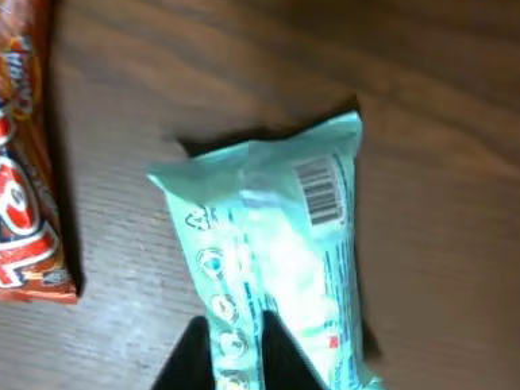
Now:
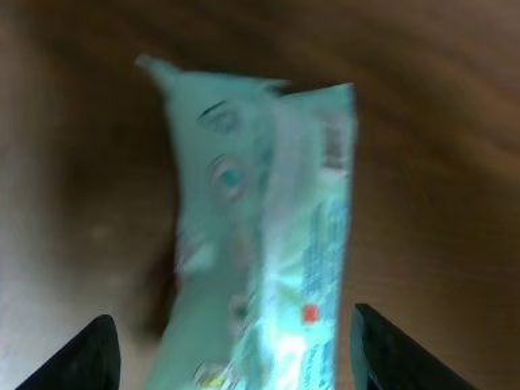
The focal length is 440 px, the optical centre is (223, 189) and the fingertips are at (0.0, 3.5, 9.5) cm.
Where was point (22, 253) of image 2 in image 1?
[98, 231]
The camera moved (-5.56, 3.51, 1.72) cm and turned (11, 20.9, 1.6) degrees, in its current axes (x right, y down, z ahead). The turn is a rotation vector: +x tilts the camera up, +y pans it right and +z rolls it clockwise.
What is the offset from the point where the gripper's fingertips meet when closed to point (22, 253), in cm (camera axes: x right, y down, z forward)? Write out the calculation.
In image 1: (98, 231)
Lens distortion: small
Without the rotation = (98, 231) rotated by (-11, -20.9, -1.6) degrees = (-114, 345)
Disparity in x = -114 - 22 = -136 px
Pixels from centre = -114 - 223 = -337 px
Depth = (focal length * move right - pixels from centre * move ahead) / disparity = (440 * (-5.56) - (-337) * 1.72) / (-136) = (-2446.4 - (-579.64)) / (-136) = -1866.76 / (-136) = 13.7 cm
Right of the camera = (x - centre x) * depth / focal length = (22 - 223) * 13.7 / 440 = -6.3 cm
Down from the camera = (y - centre y) * depth / focal length = (253 - 189) * 13.7 / 440 = 2.0 cm
Offset = (right, down, depth) - fingertips = (-6.3, 2.0, 13.7) - (0.0, 3.5, 9.5) = (-6.3, -1.5, 4.2) cm
If I closed now, would that point be between the fingertips? no
